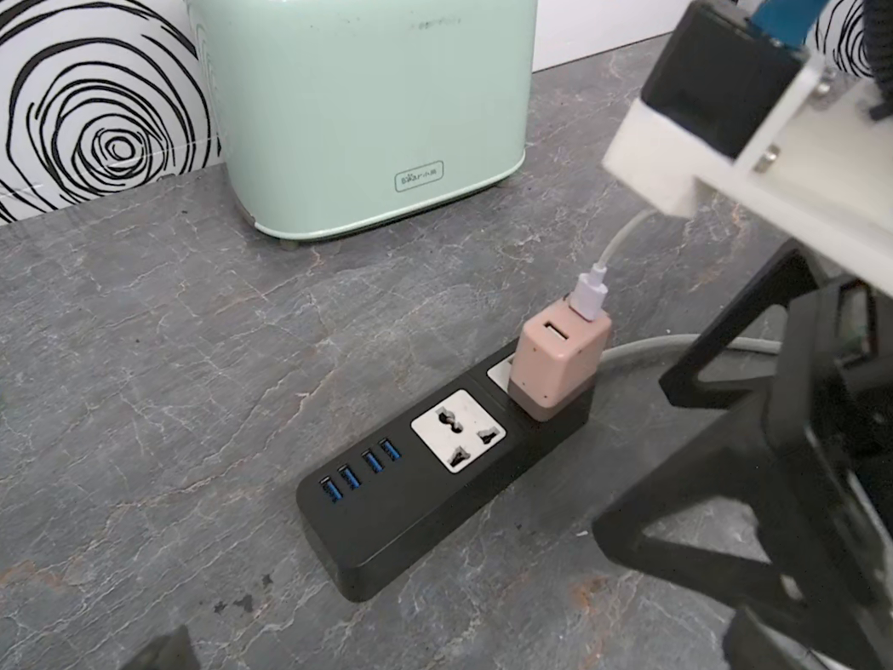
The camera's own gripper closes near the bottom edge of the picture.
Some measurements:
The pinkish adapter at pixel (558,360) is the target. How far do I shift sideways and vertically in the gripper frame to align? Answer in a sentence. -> You'd move 4.5 cm to the right and 3.3 cm down.
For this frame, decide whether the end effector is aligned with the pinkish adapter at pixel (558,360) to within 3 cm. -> No
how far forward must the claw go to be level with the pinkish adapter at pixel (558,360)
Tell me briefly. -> 15.4 cm.
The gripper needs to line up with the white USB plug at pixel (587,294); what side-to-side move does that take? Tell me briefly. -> Estimate: 5.9 cm to the right.
